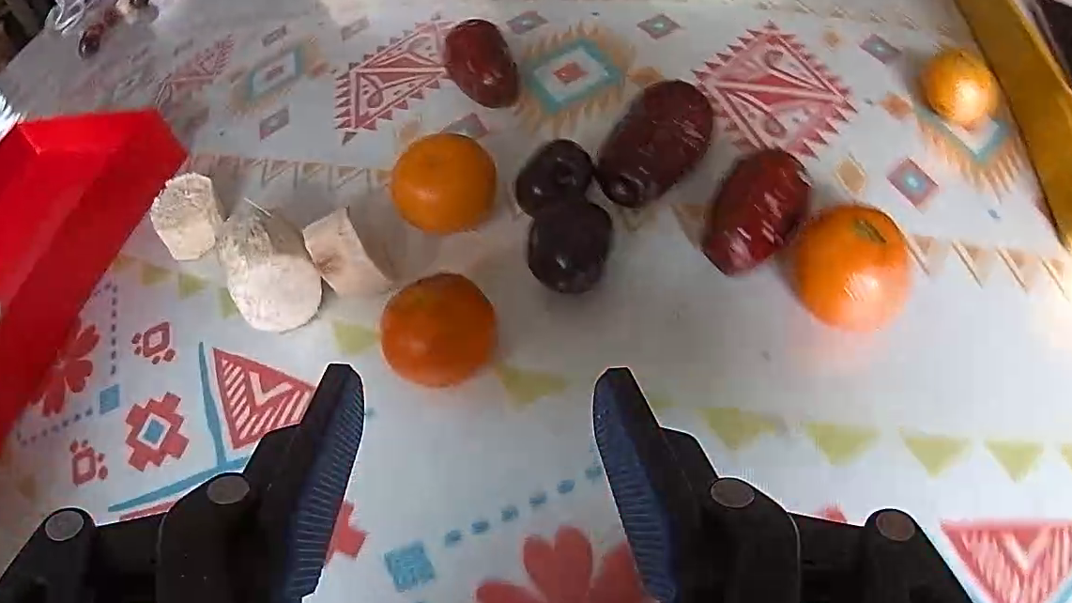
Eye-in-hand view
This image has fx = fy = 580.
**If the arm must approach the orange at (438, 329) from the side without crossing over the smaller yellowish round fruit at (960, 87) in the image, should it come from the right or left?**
left

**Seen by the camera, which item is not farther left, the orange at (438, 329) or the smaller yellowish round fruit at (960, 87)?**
the smaller yellowish round fruit

